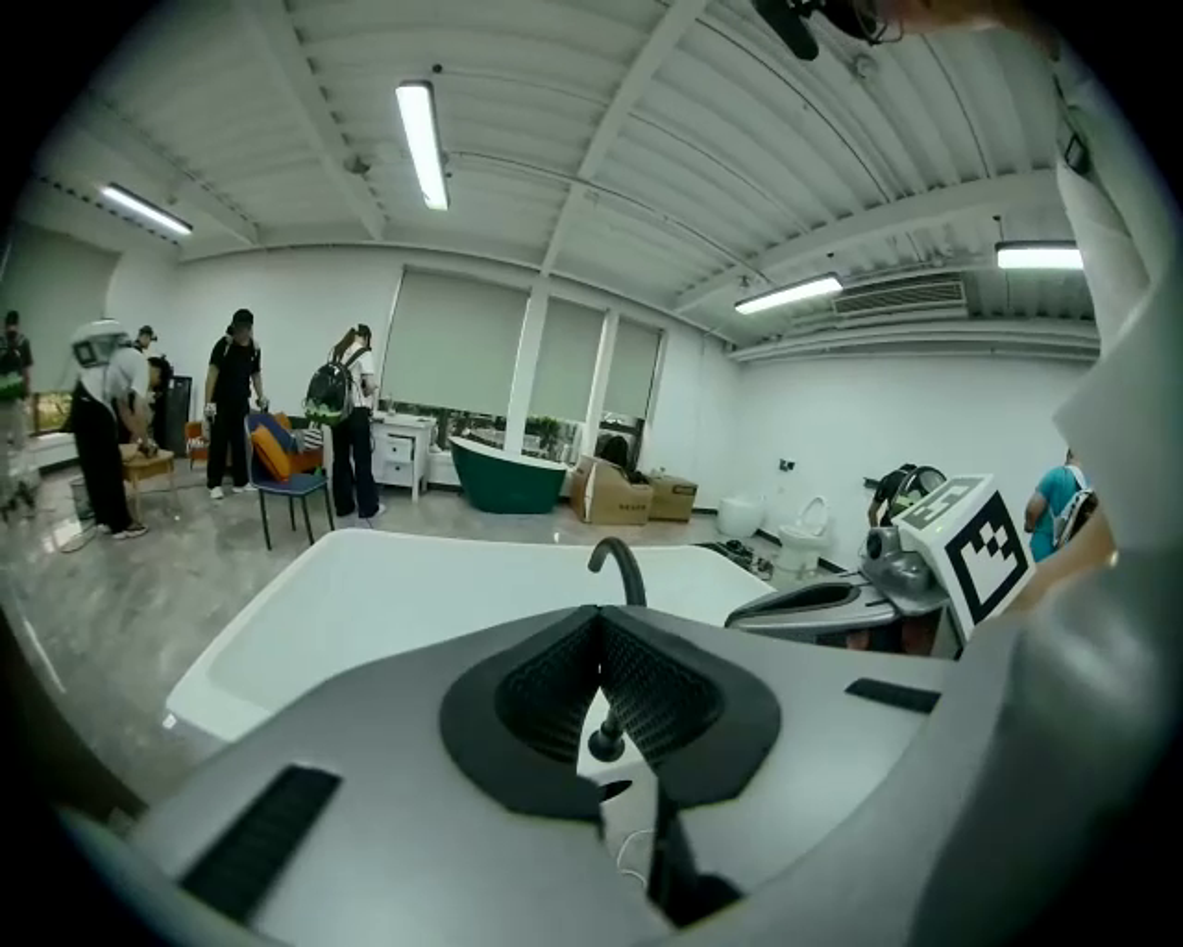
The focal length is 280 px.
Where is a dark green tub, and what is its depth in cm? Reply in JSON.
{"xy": [505, 474], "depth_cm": 250.4}
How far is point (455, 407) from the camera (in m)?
2.966
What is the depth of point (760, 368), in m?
3.571
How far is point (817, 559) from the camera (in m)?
2.573
